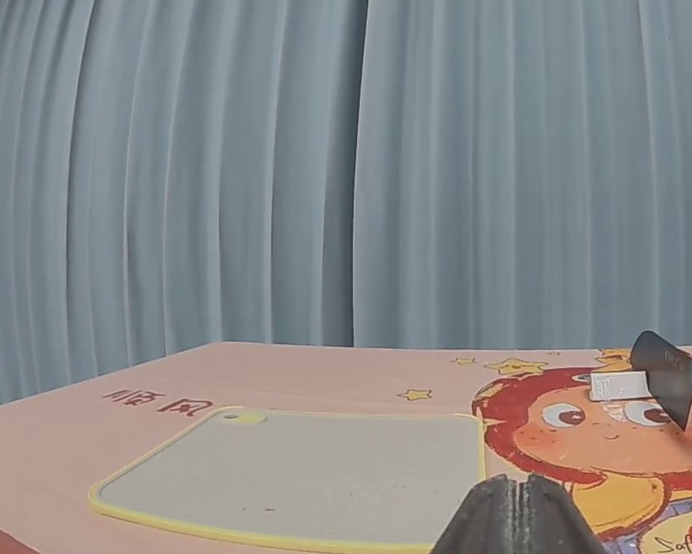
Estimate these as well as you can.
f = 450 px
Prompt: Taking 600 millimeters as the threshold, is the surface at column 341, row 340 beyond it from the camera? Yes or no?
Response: Yes.

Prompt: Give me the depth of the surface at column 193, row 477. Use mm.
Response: I'd estimate 306 millimeters.

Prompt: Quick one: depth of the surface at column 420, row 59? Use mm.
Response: 1154 millimeters or so.

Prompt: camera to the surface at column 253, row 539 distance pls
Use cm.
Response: I'd say 23.0 centimeters.

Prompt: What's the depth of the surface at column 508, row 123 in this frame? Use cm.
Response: Estimated at 106.3 centimeters.

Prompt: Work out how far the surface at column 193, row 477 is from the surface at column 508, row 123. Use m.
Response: Best guess: 1.064 meters.

